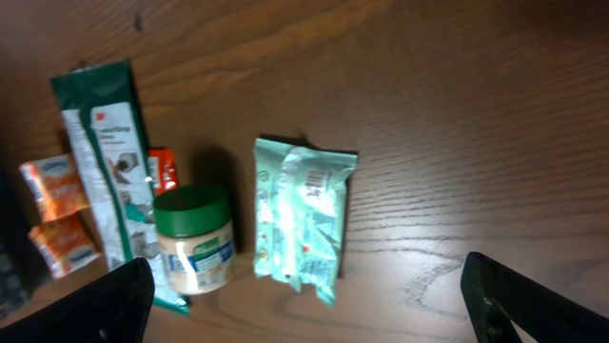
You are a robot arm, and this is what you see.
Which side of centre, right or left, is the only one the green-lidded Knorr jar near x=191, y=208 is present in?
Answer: left
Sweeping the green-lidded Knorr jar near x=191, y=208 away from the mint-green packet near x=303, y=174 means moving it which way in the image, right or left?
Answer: left
